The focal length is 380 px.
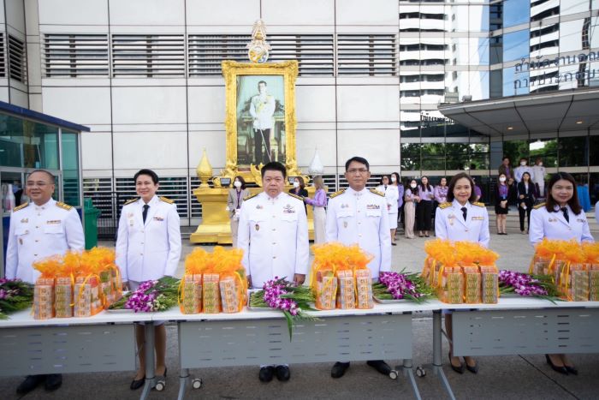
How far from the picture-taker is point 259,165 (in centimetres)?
1095

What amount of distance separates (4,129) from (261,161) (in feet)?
21.0

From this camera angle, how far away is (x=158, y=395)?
3.11 meters

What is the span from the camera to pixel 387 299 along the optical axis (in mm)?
2834

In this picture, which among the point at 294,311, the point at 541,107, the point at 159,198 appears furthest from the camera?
the point at 541,107

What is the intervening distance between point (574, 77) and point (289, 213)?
599 inches

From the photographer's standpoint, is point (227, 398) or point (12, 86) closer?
point (227, 398)

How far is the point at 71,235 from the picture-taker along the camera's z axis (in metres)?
3.47

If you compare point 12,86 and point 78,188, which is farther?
point 12,86

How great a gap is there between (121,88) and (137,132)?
55.1 inches

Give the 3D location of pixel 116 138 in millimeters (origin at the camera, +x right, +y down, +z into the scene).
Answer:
(-5588, -1884, 11641)

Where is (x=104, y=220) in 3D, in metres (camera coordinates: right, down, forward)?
(-5.97, 0.63, 11.66)

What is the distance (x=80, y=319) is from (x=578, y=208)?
434 centimetres

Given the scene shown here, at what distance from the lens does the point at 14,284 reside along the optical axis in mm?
2865

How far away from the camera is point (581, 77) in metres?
13.8

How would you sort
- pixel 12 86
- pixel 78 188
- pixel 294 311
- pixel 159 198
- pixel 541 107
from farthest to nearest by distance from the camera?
pixel 541 107
pixel 12 86
pixel 78 188
pixel 159 198
pixel 294 311

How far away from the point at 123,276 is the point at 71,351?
35.8 inches

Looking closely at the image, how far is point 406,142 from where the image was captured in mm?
17438

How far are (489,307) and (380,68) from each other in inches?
421

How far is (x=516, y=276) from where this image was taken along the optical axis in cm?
306

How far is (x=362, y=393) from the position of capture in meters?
3.09

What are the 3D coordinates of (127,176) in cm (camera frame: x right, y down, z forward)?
(-530, -71, 1176)
